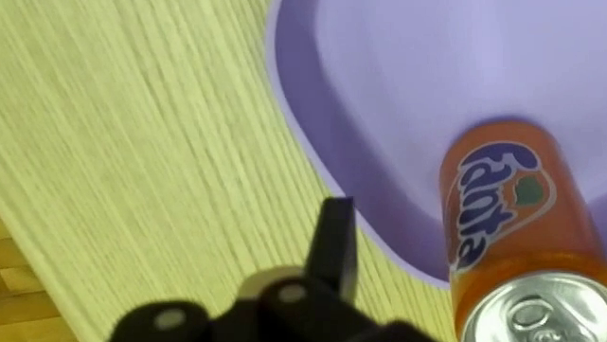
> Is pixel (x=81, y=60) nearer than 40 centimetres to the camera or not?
Yes
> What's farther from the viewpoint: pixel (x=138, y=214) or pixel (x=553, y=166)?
Pixel (x=138, y=214)
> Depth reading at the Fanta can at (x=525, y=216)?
~23.1 centimetres
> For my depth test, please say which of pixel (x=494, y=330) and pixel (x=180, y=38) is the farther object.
Pixel (x=180, y=38)
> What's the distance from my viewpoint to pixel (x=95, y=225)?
~35.0 centimetres
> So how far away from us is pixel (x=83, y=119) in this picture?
~32.2 centimetres
